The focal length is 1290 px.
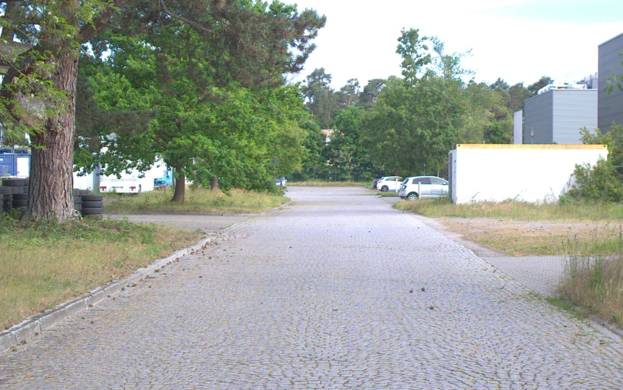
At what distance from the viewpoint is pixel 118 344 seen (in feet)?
40.5

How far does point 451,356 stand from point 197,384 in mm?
2673

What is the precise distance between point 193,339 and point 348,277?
766 cm

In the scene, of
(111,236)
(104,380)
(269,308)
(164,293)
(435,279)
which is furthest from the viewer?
(111,236)

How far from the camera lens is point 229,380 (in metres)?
10.2

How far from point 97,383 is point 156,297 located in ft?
23.9

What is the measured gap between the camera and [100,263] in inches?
747

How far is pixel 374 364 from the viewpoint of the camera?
1093cm

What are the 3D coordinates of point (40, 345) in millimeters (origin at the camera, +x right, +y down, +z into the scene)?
(-2655, 1462, 12678)

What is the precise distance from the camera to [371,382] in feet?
32.7

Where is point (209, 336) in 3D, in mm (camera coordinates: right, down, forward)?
(-1007, 1388, 12837)

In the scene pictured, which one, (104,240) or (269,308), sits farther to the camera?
(104,240)

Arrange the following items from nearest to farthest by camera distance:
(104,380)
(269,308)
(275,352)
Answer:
(104,380)
(275,352)
(269,308)

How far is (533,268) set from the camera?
22.9 metres

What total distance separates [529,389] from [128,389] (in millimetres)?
3066

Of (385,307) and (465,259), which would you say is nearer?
(385,307)

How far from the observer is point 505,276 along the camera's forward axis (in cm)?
2131

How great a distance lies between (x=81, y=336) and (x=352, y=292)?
528 cm

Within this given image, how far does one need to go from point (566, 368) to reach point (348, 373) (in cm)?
197

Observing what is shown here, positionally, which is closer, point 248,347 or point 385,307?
point 248,347

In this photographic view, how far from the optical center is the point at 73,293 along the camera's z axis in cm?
1601

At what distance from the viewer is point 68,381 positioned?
10.4 m

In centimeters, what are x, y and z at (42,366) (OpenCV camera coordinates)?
(-237, 149, 1138)
